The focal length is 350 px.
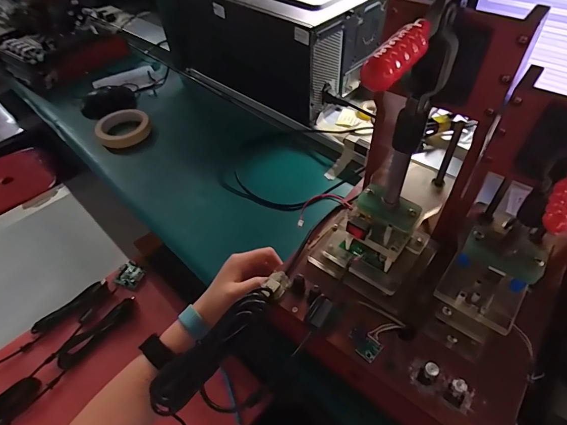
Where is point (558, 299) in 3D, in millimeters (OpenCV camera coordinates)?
(284, 90, 360)

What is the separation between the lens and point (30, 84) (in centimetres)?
80.3

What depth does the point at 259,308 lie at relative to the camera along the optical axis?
0.355 m

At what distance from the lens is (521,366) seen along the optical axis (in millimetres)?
305

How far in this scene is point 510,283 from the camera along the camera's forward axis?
1.060 feet

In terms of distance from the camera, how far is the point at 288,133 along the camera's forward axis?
68.2cm

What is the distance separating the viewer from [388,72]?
18.5 centimetres

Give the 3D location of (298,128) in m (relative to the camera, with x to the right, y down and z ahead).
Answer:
(0.031, -0.167, 0.703)

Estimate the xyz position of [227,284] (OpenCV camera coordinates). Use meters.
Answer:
(-0.063, 0.081, 0.403)

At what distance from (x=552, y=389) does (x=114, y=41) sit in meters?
1.047

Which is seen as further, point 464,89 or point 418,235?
point 418,235

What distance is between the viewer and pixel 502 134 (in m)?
0.281

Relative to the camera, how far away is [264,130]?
2.295 feet

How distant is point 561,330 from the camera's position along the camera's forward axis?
13.33 inches

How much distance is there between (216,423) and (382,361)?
0.326 m

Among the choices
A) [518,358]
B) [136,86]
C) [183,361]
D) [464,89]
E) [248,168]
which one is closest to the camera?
[464,89]

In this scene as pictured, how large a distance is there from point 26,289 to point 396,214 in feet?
3.074

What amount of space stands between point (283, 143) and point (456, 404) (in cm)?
48.9

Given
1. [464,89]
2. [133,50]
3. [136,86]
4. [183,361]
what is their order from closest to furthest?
1. [464,89]
2. [183,361]
3. [136,86]
4. [133,50]

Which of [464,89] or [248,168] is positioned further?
[248,168]

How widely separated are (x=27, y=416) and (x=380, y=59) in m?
0.726

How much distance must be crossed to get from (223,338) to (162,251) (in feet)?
1.443

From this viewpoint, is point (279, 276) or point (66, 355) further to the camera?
point (66, 355)
